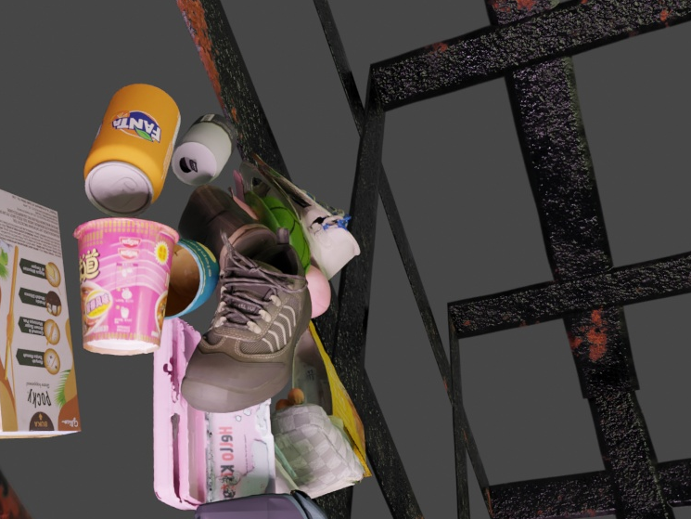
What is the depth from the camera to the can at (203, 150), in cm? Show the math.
Opposite edges: (223, 116), (184, 183)
Real size across the line of sight ≈ 9.9 cm
Size in the image = sqrt((223 - 184)^2 + (183 - 116)^2) = 78 px
Focal length ≈ 850 px
Distance from the camera = focal length * real size / size in the image = 850 * 9.9 / 78 = 107.9 cm
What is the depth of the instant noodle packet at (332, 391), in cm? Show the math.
Opposite edges: (301, 336), (371, 476)
Real size across the line of sight ≈ 24.5 cm
Size in the image = sqrt((371 - 301)^2 + (476 - 336)^2) = 157 px
Distance from the camera = focal length * real size / size in the image = 850 * 24.5 / 157 = 132.6 cm
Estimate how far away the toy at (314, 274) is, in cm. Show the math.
Opposite edges: (237, 171), (327, 310)
Real size across the line of sight ≈ 21.9 cm
Size in the image = sqrt((327 - 237)^2 + (310 - 171)^2) = 166 px
Distance from the camera = focal length * real size / size in the image = 850 * 21.9 / 166 = 112.1 cm
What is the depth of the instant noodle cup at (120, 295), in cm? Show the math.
Opposite edges: (125, 217), (125, 356)
Real size across the line of sight ≈ 12.7 cm
Size in the image = 356 - 217 = 139 px
Distance from the camera = focal length * real size / size in the image = 850 * 12.7 / 139 = 77.7 cm
